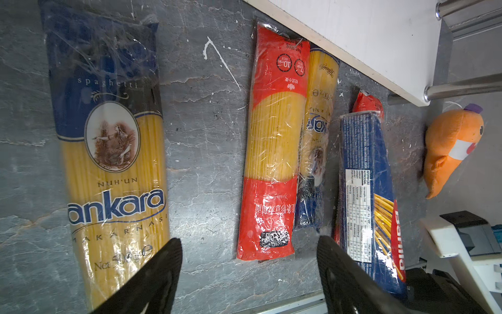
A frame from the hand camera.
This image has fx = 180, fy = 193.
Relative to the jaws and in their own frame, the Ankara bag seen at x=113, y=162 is 11.6 centimetres to the left, 1.0 centimetres up and 7.1 centimetres forward.
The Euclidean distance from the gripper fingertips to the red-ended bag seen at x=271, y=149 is 14.6 centimetres.
